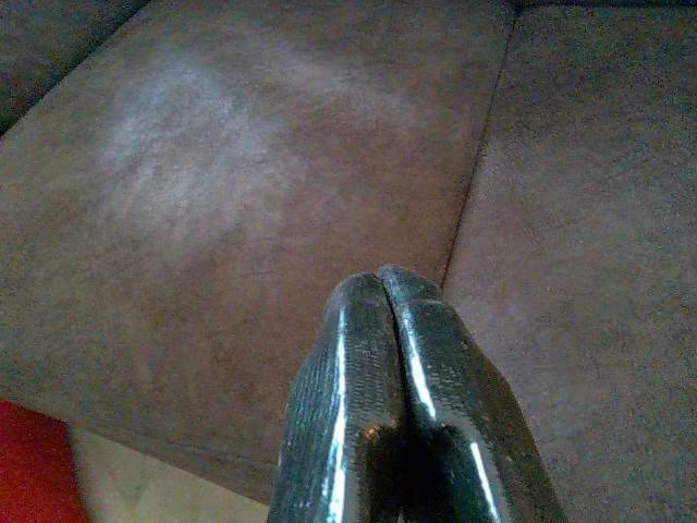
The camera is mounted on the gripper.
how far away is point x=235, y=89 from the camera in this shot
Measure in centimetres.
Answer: 41.5 centimetres
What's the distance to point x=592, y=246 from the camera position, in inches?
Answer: 11.4 inches
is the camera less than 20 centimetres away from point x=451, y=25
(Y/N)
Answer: N
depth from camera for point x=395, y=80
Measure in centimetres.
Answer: 39.5 centimetres
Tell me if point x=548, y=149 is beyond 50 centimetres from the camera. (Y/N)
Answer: N
